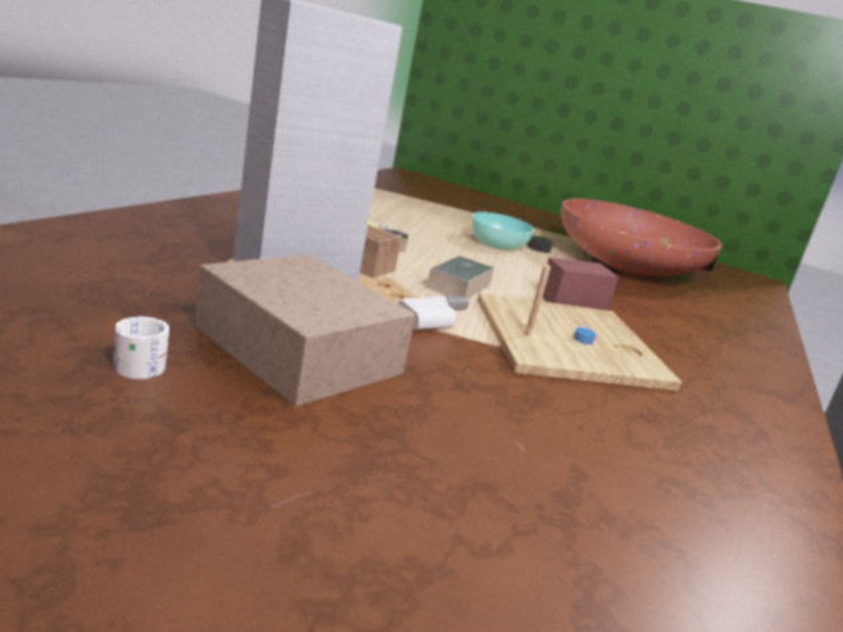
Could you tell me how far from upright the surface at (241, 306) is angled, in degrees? 0 degrees
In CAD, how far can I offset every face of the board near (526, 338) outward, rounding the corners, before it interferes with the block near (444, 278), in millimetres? 7 mm
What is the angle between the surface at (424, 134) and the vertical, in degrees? 0 degrees
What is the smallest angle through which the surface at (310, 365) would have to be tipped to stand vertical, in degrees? 0 degrees
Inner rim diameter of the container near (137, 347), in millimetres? 26 mm
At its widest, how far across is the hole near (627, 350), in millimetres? 28 mm
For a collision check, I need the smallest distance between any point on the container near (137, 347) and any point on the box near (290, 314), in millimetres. 44 mm
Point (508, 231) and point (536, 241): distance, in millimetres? 72 mm
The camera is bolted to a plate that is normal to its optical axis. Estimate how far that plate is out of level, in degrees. 68 degrees
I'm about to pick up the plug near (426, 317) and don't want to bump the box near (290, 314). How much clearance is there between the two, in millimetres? 48 mm
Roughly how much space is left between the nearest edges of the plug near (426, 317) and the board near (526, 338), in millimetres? 40 mm
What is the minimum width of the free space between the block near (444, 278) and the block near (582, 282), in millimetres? 57 mm
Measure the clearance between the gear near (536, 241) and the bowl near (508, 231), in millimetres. 8 mm
